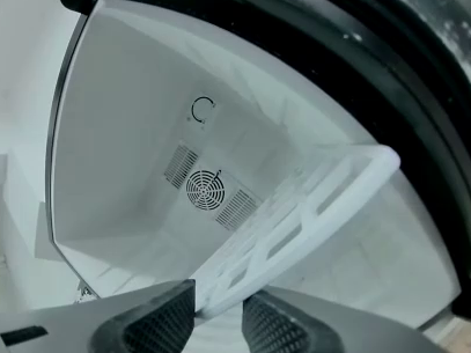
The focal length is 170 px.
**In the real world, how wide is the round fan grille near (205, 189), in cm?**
7.5 centimeters, roughly.

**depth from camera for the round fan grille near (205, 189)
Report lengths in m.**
Close to 0.334 meters.

